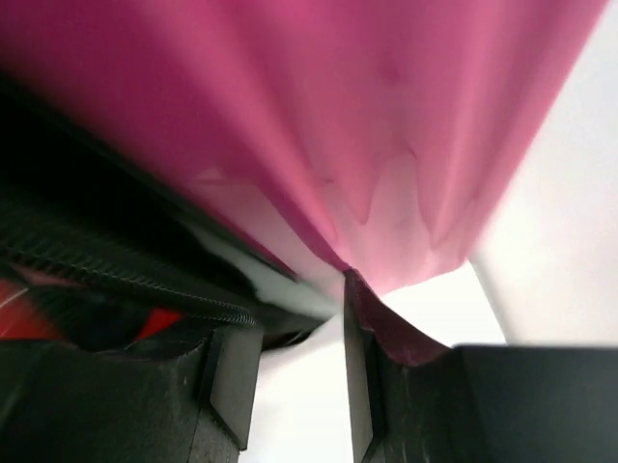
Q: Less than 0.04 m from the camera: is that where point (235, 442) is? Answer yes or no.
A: No.
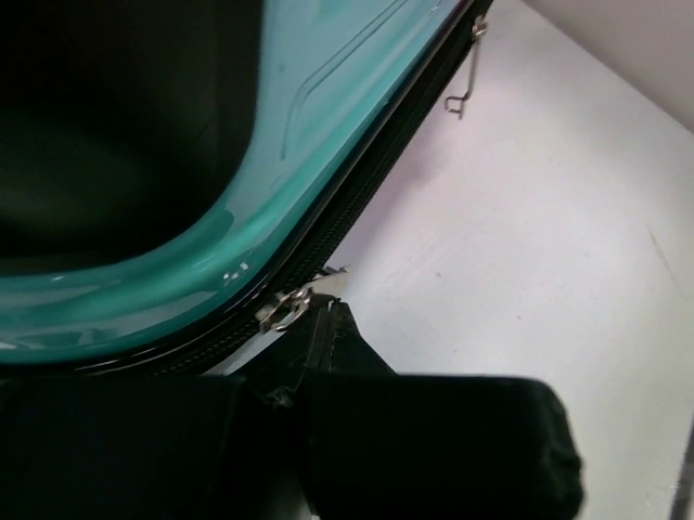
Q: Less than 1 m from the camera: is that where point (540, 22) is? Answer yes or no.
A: Yes.
